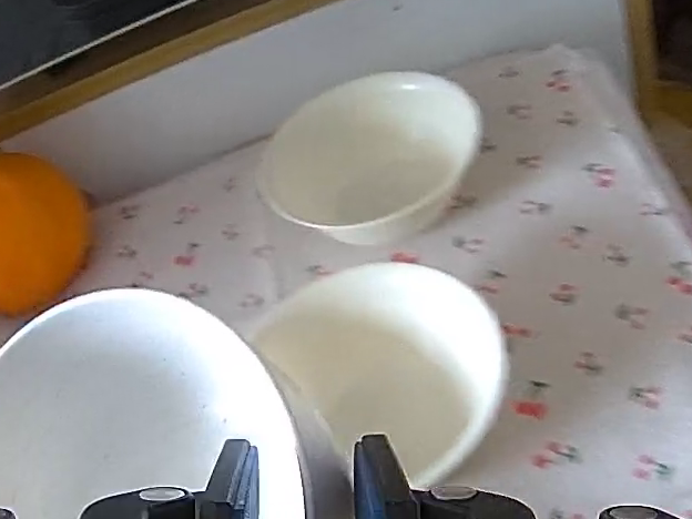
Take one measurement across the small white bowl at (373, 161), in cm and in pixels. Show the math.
Real size ≈ 9.9 cm
Opposite edges: (329, 234), (409, 73)
Size in the image = sqrt((409 - 329)^2 + (234 - 73)^2) = 180 px
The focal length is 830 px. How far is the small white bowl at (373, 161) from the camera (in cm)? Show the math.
Depth = focal length * real size / size in the image = 830 * 9.9 / 180 = 45.6 cm
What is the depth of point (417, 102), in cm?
43.9
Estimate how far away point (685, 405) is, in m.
0.30
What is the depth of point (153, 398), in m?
0.19
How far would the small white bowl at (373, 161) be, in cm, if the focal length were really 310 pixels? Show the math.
Depth = focal length * real size / size in the image = 310 * 9.9 / 180 = 17.1 cm
